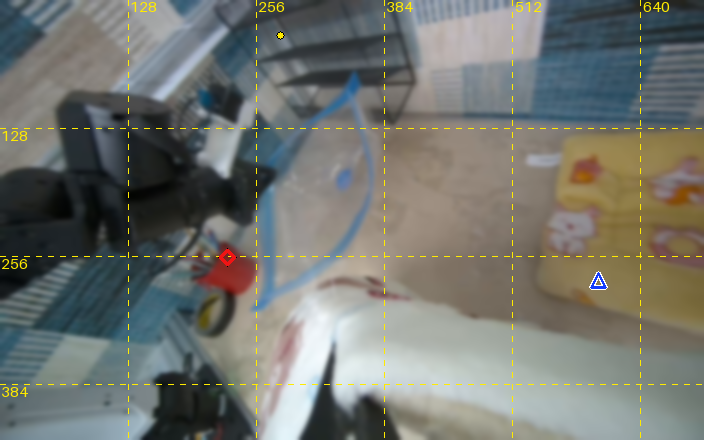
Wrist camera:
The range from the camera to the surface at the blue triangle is 309 millimeters.
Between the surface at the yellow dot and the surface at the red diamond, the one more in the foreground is the surface at the red diamond.
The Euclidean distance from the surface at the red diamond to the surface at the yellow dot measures 572 millimeters.
